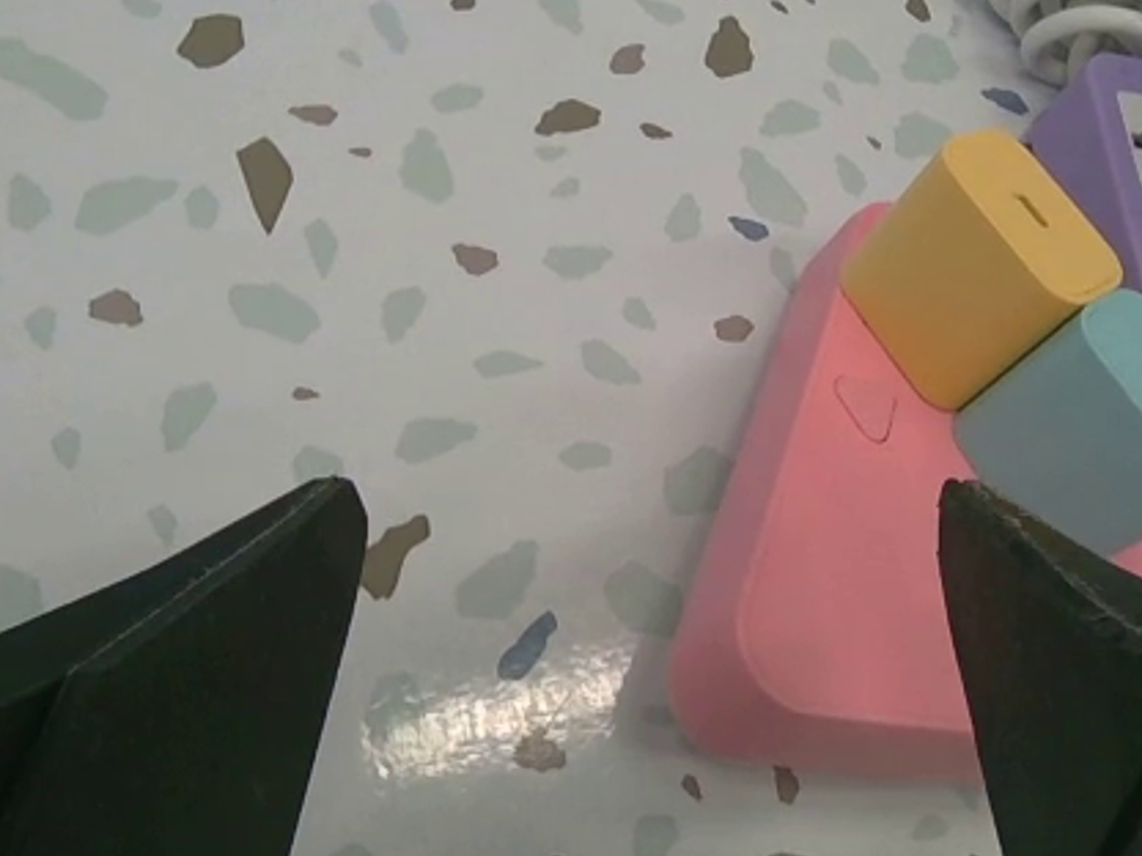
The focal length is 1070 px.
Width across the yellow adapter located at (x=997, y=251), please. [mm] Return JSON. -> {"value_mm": 48}
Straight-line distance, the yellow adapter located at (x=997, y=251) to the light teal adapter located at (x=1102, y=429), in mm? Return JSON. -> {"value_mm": 38}
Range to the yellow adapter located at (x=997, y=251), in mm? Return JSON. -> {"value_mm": 203}
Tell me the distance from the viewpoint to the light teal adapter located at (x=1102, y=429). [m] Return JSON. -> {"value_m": 0.198}
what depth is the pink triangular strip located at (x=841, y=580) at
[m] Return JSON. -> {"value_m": 0.197}
